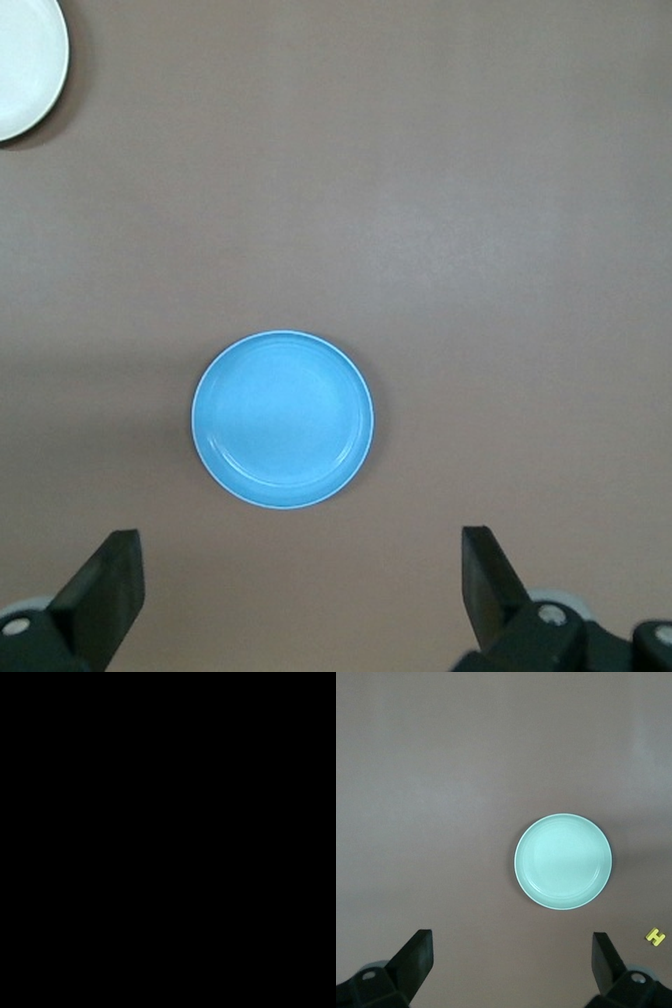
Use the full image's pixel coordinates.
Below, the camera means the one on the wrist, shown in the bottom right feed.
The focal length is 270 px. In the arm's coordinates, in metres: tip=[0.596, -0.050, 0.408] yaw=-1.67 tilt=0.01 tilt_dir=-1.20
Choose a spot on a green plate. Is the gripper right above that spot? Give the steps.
Green plate: pixel (563, 861)
Going straight down, the gripper lands at: (523, 856)
Gap right in the image ≈ 0.083 m
Gap up in the image ≈ -0.012 m
Image right, in the arm's axes = (cos(yaw), sin(yaw)) = (cos(-1.67), sin(-1.67)) = (-0.099, -0.995)
Image up, in the arm's axes = (-sin(yaw), cos(yaw)) = (0.995, -0.099)
Move = gap right * image right + gap up * image up = 0.083 * (-0.099, -0.995) + (-0.012) * (0.995, -0.099) = (-0.020, -0.081) m
Goal = tip + move = (0.596, -0.050) + (-0.020, -0.081) = (0.576, -0.131) m
Length of the move = sqrt((-0.020)^2 + (-0.081)^2) = 0.083 m
Lined up (within 0.02 m)? 0.083 >= 0.02, so no
